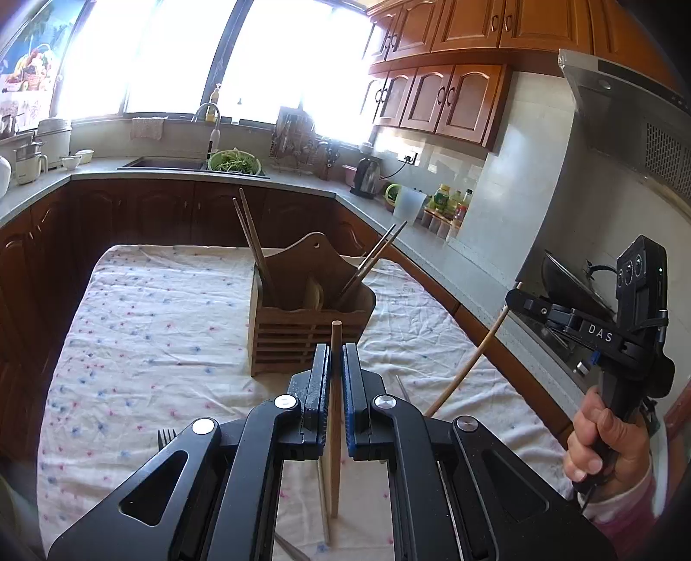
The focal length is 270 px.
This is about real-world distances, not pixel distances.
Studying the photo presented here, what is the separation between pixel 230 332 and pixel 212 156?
1.275 meters

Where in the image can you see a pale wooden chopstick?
[334,436]

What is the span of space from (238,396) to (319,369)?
24.8 cm

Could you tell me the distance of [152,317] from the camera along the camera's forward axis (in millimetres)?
351

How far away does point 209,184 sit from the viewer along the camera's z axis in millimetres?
1084

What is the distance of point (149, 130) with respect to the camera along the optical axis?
3.799 feet

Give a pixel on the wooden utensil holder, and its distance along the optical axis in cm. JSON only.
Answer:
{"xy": [302, 341], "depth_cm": 32.5}

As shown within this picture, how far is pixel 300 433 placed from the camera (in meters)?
0.071

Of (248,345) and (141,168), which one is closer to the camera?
(248,345)

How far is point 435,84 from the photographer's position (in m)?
0.998

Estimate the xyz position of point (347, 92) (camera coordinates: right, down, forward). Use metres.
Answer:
(0.113, -1.471, 1.674)

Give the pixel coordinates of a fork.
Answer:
(166,437)

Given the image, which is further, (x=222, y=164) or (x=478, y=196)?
(x=222, y=164)

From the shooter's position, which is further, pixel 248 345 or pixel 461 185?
pixel 461 185

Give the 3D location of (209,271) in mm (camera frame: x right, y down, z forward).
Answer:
(-251, -24, 505)

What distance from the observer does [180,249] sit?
0.514 meters

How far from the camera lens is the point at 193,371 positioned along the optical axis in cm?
30.2

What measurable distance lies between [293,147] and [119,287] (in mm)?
1377

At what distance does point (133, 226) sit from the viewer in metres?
1.014

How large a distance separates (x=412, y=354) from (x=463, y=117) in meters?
1.046
